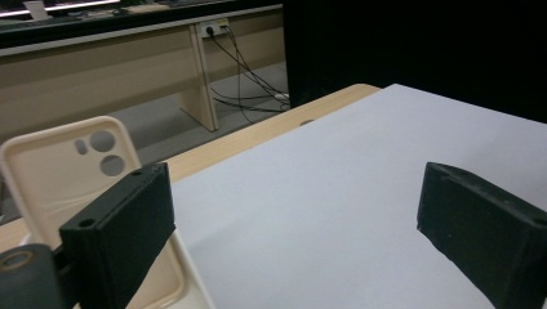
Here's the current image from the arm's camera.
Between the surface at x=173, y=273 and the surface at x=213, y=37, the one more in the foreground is the surface at x=173, y=273.
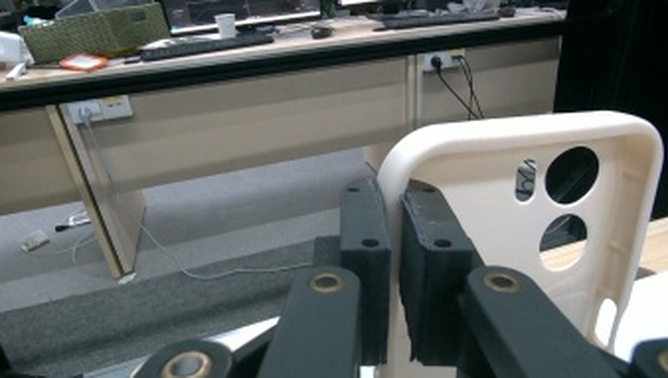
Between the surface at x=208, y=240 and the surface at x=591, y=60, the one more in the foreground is the surface at x=591, y=60.
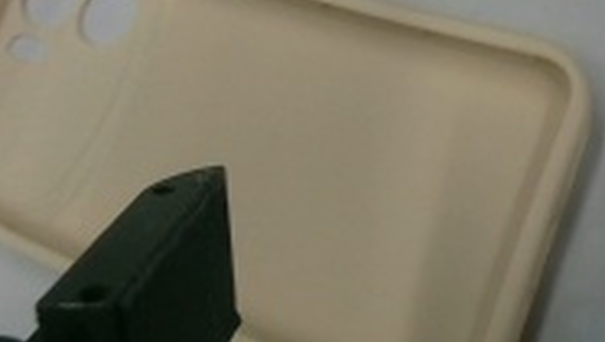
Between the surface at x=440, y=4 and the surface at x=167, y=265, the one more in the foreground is the surface at x=167, y=265.
